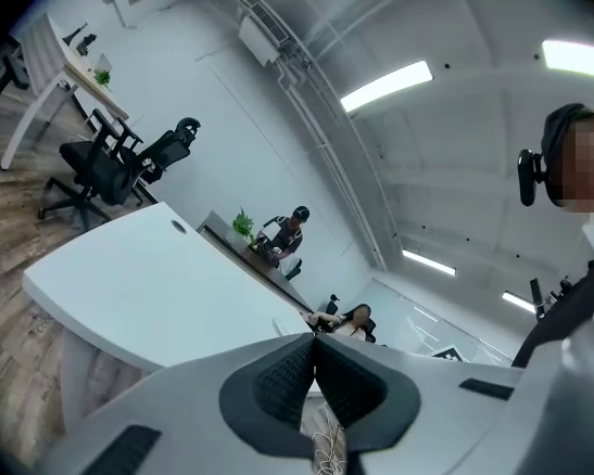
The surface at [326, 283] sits 420 cm from the camera.
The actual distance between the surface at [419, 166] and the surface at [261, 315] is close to 360 cm.
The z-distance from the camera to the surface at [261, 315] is 52 cm.
